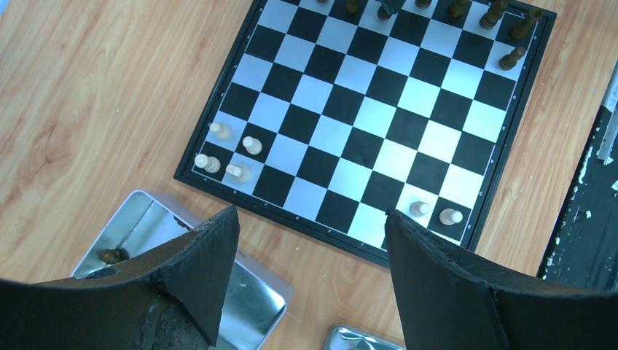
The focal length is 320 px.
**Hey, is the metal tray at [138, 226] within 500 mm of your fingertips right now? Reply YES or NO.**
YES

